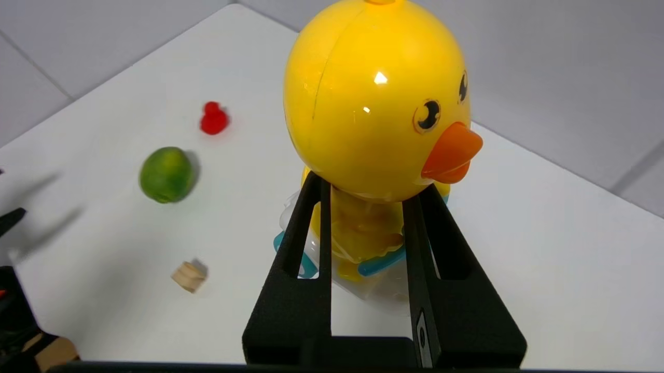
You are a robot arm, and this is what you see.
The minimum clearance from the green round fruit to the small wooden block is 96 mm.
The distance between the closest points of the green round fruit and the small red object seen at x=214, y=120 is 73 mm.
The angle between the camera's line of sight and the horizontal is 57 deg.
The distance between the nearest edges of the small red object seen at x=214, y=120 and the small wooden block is 226 mm.
